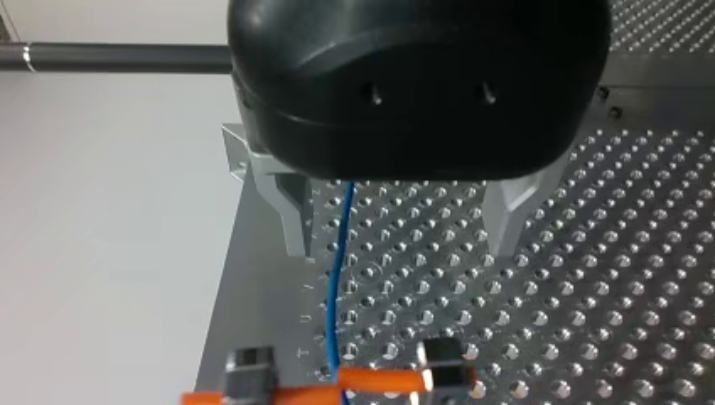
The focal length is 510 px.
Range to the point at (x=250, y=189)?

approx. 340 mm

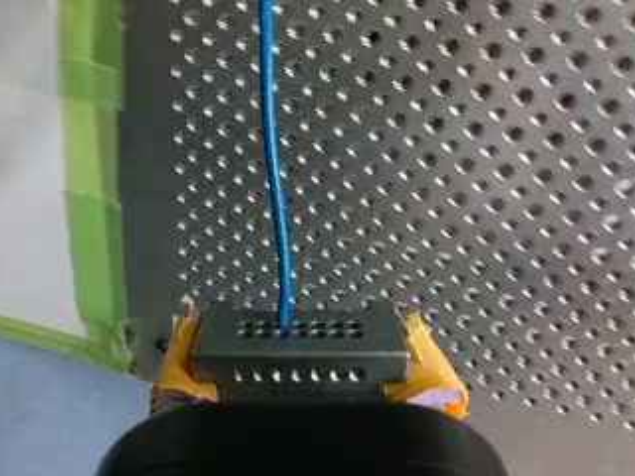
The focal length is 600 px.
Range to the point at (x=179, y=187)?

approx. 384 mm

